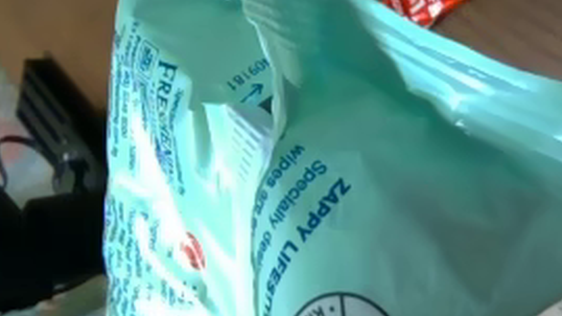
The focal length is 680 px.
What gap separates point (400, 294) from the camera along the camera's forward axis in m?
0.079

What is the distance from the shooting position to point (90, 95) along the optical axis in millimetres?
567

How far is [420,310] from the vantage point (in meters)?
0.078

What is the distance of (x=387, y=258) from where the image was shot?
0.080 metres

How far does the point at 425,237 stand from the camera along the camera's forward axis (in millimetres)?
82

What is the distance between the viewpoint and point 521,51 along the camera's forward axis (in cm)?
28.5

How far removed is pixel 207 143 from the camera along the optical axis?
4.56 inches

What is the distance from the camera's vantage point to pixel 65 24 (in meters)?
0.588

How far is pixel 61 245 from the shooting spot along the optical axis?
0.455 m
